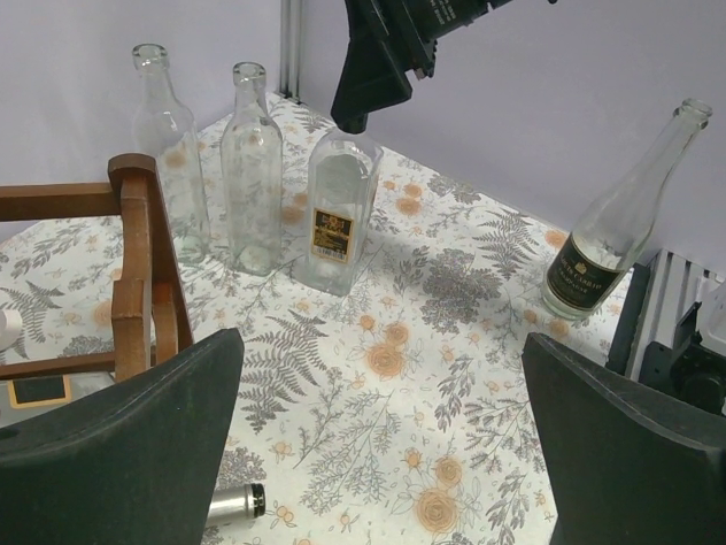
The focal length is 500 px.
Q: camera to the point at (650, 208) distance pls
I need it in centimeters. Digits only.
A: 52.2
Q: When you look at this picture and think about how far things are from the camera, which would you say is nearer, the point at (377, 452) or the point at (185, 59)?
A: point at (377, 452)
Q: what is distance of the point at (584, 415) to the camera
I need it in centimeters. Digits only.
A: 10.2
Q: Estimate how far from the lens the point at (95, 267) is. I need it in centimeters. Digits only.
A: 61.3
Q: What is the distance between the camera and the point at (424, 460), in centimeters? Digits only.
A: 50.1
Q: Work out how far the point at (25, 340) is from the camera's viewpoint. I need it in centimeters. Digits only.
A: 53.7
